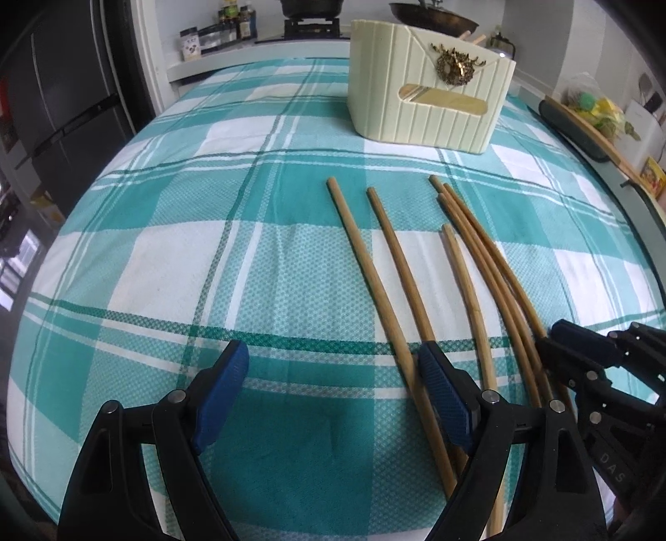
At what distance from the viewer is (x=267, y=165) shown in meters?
0.20

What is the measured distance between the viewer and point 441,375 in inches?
3.51

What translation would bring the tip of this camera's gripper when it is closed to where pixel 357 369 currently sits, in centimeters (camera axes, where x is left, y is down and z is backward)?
(-1.3, 1.0, 1.5)

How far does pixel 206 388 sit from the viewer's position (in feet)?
0.25

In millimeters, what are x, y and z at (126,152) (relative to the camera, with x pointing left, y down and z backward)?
(287, -174, -244)

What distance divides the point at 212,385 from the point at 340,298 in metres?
0.08

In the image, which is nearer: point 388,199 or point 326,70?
point 388,199

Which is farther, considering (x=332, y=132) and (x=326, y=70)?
(x=326, y=70)

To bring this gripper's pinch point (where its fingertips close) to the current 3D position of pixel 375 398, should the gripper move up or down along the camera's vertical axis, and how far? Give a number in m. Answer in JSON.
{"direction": "down", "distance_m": 0.022}

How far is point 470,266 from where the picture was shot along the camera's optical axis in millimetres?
147

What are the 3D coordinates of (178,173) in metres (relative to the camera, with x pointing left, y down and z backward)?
(0.146, -0.098, -0.201)

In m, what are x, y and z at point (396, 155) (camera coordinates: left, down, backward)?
(-0.061, -0.112, -0.215)

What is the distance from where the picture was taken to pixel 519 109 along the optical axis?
410mm

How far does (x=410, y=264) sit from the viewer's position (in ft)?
0.49

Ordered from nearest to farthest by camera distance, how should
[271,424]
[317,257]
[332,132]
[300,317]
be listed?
1. [271,424]
2. [300,317]
3. [317,257]
4. [332,132]

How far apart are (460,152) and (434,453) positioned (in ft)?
0.90

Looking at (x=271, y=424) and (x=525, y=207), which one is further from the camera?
(x=525, y=207)

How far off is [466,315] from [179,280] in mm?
172

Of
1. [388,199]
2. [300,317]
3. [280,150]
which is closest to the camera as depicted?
[300,317]

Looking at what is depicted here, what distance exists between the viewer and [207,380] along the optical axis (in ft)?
0.27

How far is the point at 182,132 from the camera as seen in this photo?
25.5cm

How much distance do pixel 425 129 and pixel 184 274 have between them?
0.801 ft

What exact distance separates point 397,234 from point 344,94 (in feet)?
0.94

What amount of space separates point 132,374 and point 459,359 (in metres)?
0.18

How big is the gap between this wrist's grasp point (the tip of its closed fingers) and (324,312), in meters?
0.02

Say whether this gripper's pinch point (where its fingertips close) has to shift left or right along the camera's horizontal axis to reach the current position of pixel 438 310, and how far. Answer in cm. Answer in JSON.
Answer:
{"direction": "right", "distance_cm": 5.9}

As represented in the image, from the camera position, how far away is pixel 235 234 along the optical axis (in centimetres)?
15.9
